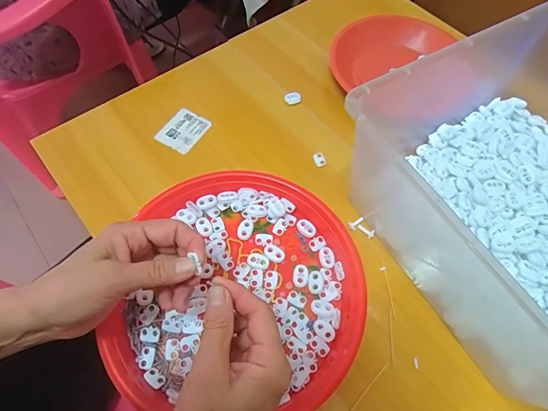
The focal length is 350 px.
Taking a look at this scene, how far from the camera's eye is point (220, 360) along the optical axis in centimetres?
22.8

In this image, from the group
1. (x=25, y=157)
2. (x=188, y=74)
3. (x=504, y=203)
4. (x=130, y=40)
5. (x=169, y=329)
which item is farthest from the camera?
(x=25, y=157)

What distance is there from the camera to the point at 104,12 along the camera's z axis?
0.637 metres

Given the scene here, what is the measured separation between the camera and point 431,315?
0.346 m

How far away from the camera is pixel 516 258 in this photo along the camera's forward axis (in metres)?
0.345

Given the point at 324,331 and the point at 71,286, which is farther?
the point at 324,331

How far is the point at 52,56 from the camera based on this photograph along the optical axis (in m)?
0.683

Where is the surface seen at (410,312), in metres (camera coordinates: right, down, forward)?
(0.134, 0.106, 0.349)

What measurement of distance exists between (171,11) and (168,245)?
74.9 cm

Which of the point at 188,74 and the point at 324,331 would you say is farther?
the point at 188,74

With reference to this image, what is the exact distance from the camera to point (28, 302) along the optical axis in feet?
0.787

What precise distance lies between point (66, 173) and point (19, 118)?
471mm

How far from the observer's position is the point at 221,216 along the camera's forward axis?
38.3 cm

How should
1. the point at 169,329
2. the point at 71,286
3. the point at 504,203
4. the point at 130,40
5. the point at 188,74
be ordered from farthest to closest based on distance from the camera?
the point at 130,40 > the point at 188,74 > the point at 504,203 > the point at 169,329 > the point at 71,286

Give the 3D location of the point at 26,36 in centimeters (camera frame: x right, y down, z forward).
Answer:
(-44.0, -30.0, 63.1)

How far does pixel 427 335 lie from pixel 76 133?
1.500 ft

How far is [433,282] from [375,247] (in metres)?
0.065

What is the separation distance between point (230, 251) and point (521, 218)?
29.8 cm

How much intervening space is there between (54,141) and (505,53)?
20.46 inches

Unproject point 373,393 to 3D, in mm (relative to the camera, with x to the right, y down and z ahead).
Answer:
(89, 168, 318)

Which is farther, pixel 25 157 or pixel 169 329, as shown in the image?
pixel 25 157

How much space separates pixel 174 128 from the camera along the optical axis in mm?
443

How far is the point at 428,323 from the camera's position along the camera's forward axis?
13.48 inches
